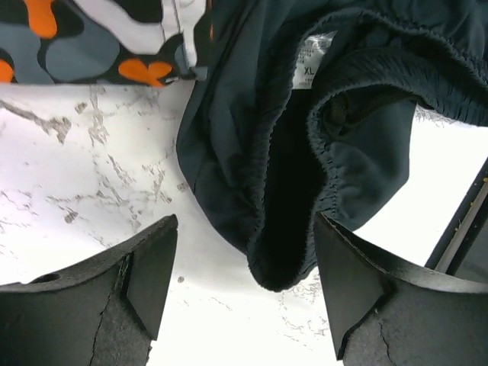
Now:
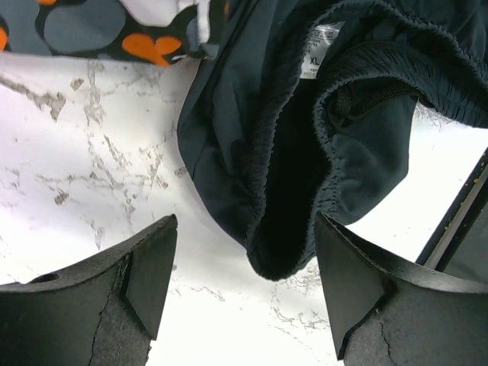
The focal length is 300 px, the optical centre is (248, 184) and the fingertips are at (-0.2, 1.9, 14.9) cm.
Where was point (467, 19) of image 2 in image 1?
[462, 19]
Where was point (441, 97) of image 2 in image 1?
[441, 98]
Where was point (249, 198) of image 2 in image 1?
[251, 209]
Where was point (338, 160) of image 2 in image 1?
[335, 169]
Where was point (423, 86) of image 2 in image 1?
[419, 90]
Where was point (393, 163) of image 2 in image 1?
[393, 169]
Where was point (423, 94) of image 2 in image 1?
[420, 97]
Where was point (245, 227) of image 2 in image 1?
[247, 239]
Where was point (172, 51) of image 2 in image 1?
[165, 74]
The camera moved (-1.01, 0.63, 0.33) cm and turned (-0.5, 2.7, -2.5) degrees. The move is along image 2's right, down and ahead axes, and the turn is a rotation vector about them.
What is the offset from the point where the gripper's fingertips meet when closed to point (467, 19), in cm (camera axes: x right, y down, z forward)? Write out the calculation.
Same point in image 1: (462, 19)
Lens distortion: small
With the camera's turn undone = (462, 19) rotated by (0.5, -2.7, 2.5) degrees = (449, 30)
Shift in x = 449 - 467 = -18 px
Pixels from centre = 449 - 248 = 201 px
Depth = (focal length · move right - pixels from centre · move ahead) / shift = (300 · (-1.01) - 201 · 0.33) / (-18) = (-303 - 66.33) / (-18) = -369.33 / (-18) = 20.5 cm
Right of the camera ≈ 15.2 cm
Down from the camera ≈ -11.4 cm
Offset = (right, down, depth) - fingertips = (15.2, -11.4, 20.5) - (-0.2, 1.9, 14.9) = (15.4, -13.3, 5.6) cm
Between the fingers? no
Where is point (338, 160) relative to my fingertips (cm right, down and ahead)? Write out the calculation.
Same point in image 1: (335, 169)
Lens distortion: small
With the camera's turn undone = (335, 169) rotated by (0.5, -2.7, 2.5) degrees = (321, 170)
Shift in x = 321 - 338 = -17 px
Pixels from centre = 321 - 248 = 73 px
Depth = (focal length · move right - pixels from centre · move ahead) / shift = (300 · (-1.01) - 73 · 0.33) / (-17) = (-303 - 24.09) / (-17) = -327.09 / (-17) = 19.2 cm
Right of the camera = (x - centre x) · depth / focal length = (338 - 248) · 19.2 / 300 = 5.8 cm
Down from the camera = (y - centre y) · depth / focal length = (160 - 184) · 19.2 / 300 = -1.5 cm
Offset = (right, down, depth) - fingertips = (5.8, -1.5, 19.2) - (-0.2, 1.9, 14.9) = (6.0, -3.4, 4.3) cm
Between the fingers? no
